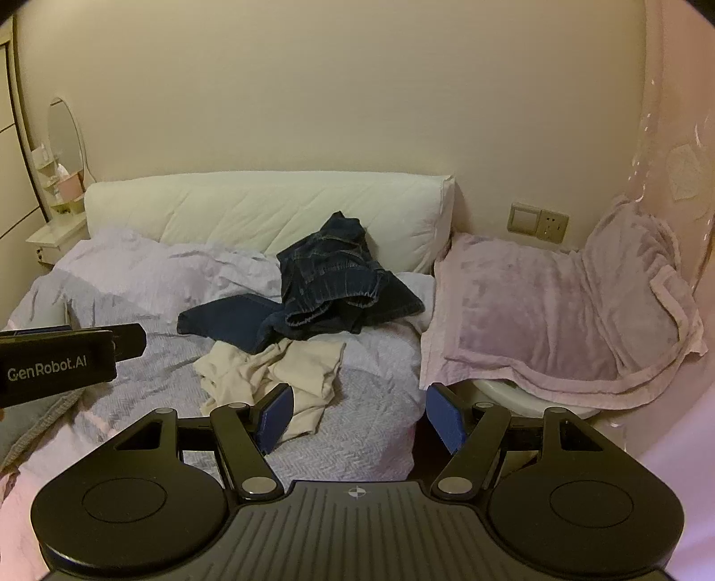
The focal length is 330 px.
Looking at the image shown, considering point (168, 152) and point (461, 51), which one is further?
point (168, 152)

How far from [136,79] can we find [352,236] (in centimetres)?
103.8

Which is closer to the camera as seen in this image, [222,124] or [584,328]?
[584,328]

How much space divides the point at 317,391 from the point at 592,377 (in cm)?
54.5

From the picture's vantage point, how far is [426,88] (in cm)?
66.0

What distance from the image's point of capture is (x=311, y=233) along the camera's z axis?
0.778 metres

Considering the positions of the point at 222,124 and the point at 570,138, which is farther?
the point at 222,124

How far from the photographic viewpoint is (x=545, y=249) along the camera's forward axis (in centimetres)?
83.2

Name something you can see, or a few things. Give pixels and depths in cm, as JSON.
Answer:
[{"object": "pink blanket", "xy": [549, 313], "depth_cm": 61.1}]

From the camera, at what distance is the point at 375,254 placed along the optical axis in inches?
30.31

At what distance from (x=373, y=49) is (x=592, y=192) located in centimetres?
68.0

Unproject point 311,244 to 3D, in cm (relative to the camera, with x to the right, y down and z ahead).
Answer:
(-7.3, -13.1, 60.5)

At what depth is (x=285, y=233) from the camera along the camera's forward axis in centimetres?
79.7

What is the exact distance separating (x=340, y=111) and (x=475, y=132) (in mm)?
353

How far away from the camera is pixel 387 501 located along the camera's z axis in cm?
5.4

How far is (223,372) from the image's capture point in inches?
22.61

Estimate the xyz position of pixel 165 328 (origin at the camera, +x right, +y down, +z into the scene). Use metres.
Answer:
(-0.433, 0.032, 0.689)

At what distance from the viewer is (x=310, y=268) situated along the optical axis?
595 millimetres
